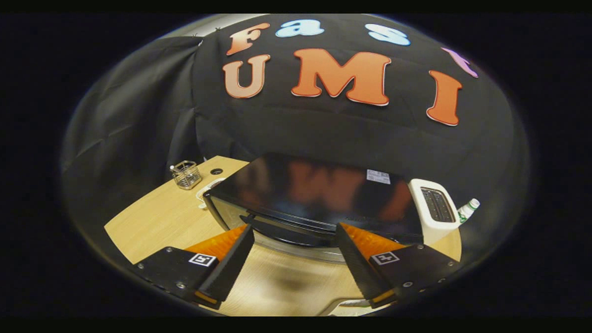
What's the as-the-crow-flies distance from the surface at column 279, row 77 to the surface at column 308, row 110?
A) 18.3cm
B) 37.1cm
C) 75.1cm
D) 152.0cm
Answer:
A) 18.3cm
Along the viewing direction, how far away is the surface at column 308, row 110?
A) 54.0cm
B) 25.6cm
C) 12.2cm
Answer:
A) 54.0cm
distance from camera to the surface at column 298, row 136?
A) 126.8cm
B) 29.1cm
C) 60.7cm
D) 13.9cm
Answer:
C) 60.7cm
